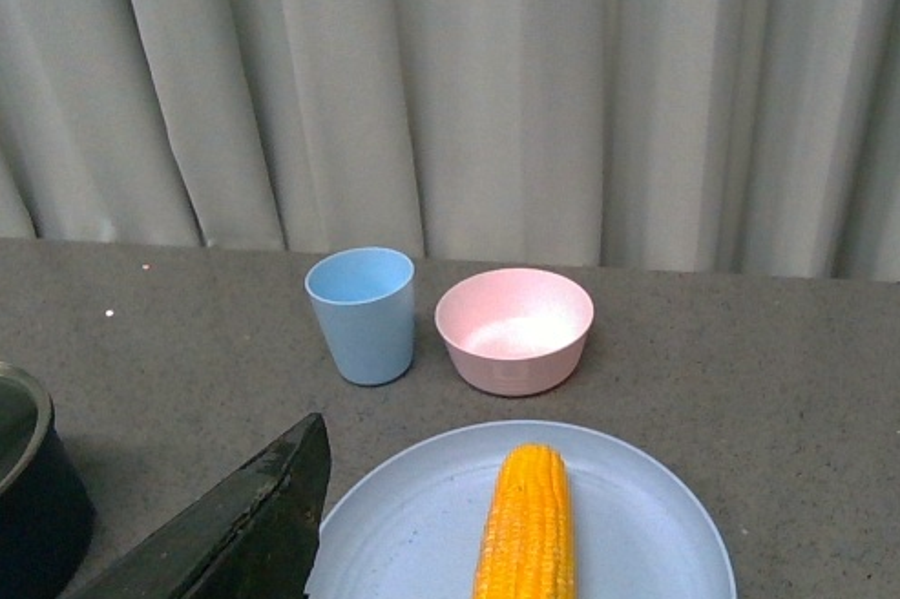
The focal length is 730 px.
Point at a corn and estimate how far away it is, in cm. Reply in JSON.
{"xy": [521, 570], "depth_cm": 34.9}
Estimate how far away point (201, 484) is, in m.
0.467
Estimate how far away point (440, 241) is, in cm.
72.1
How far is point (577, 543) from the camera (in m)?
0.415
